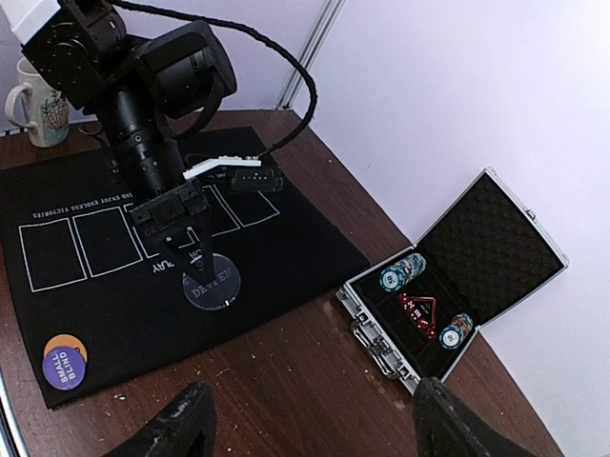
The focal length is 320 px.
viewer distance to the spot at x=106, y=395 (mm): 254
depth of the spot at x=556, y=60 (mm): 369
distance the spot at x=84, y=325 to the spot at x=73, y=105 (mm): 226
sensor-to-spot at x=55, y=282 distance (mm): 287
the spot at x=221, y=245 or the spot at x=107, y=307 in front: spot at x=107, y=307
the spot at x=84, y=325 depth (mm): 279
